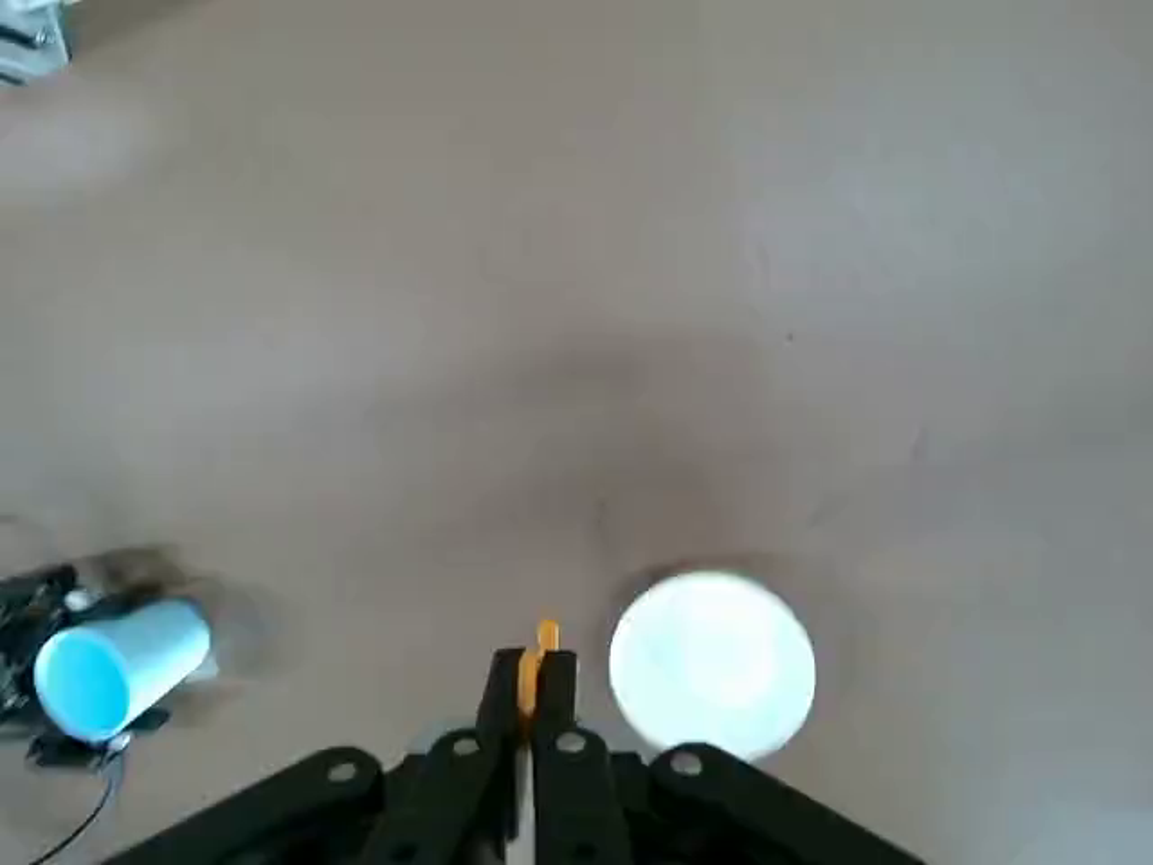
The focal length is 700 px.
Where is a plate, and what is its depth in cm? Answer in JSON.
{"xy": [710, 662], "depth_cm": 44.5}
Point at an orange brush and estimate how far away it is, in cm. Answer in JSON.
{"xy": [535, 655], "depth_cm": 14.7}
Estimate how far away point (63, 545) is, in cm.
54.4
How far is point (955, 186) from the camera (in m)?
0.378
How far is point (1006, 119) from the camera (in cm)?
36.8
